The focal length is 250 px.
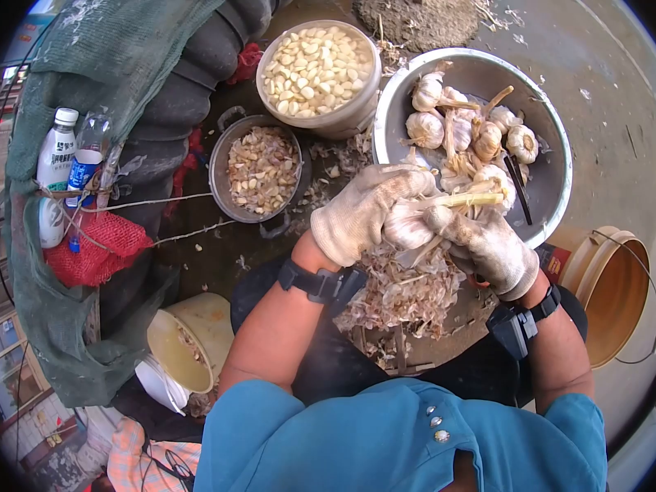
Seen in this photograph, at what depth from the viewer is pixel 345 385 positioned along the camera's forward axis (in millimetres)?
352

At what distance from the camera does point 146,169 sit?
1.298 ft

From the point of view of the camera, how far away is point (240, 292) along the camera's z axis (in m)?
0.321

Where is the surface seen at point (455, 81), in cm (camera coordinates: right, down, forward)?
(21.6, -28.3, 32.2)

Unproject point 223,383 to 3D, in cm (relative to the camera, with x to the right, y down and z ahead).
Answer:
(-12.8, 16.6, 25.4)

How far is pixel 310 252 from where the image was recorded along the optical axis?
240 mm

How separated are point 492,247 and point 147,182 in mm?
600

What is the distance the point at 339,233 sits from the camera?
0.741ft

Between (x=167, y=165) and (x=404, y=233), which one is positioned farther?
(x=167, y=165)

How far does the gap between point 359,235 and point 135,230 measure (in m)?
0.336

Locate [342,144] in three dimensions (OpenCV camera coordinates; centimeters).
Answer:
(3.9, -29.1, 67.8)

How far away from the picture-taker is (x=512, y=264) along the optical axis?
0.185 meters

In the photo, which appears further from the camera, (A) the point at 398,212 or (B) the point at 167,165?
(B) the point at 167,165

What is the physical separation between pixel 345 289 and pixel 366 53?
0.458 m

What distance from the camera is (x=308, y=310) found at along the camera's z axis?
0.848 feet

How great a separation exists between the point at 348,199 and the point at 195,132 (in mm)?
777

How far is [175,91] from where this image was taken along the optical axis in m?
0.338

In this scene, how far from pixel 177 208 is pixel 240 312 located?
0.741 m

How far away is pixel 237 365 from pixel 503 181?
41.9 cm

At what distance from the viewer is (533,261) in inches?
7.20
